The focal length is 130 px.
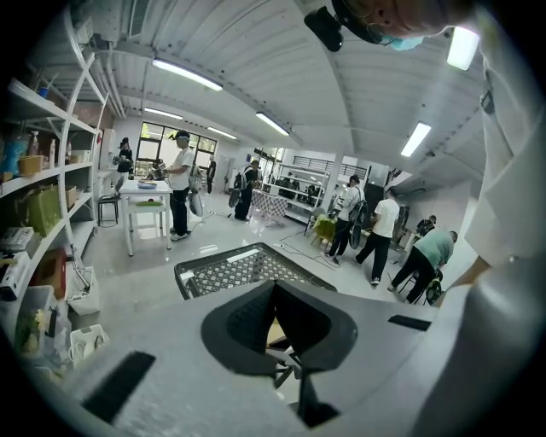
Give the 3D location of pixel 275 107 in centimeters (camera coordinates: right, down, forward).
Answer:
(3.1, -271.2, 258.2)

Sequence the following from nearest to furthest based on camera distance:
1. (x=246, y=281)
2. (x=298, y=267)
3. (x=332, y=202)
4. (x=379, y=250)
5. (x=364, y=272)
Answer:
1. (x=246, y=281)
2. (x=298, y=267)
3. (x=379, y=250)
4. (x=364, y=272)
5. (x=332, y=202)

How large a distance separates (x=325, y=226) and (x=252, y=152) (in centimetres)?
513.7

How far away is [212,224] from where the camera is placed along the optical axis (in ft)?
8.312

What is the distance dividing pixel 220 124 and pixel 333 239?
5.045 metres

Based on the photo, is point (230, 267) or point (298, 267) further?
point (298, 267)

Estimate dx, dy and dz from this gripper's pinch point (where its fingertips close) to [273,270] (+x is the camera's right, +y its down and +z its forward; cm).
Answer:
(-1.1, 25.2, 59.4)

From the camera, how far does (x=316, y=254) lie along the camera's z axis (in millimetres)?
2444

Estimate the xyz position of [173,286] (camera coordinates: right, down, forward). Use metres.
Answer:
(-1.010, 0.694, 1.012)

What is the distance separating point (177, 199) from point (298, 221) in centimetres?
362.6

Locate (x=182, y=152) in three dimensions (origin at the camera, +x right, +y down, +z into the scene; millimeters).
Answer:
(-1229, -885, 1420)

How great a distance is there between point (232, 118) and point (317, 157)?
3574 mm

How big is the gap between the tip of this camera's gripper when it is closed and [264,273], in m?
0.616

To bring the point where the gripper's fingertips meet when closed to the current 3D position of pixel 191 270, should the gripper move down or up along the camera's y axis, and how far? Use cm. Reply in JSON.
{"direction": "down", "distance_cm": 19.8}

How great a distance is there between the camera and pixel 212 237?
2.090 meters

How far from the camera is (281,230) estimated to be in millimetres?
3316

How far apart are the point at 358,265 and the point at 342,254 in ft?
1.479

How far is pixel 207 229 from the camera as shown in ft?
7.625

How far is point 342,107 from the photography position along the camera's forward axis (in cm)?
168.2

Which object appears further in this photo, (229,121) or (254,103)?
(229,121)

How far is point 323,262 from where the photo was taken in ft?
7.335

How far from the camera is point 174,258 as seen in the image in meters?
1.364

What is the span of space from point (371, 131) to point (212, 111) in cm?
450.3

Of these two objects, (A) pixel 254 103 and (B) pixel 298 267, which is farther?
(A) pixel 254 103

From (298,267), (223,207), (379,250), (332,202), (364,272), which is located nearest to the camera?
(298,267)

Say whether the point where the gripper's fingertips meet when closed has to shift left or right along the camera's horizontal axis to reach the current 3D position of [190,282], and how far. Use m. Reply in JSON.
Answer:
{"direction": "left", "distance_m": 0.371}

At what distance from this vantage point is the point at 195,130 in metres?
4.465
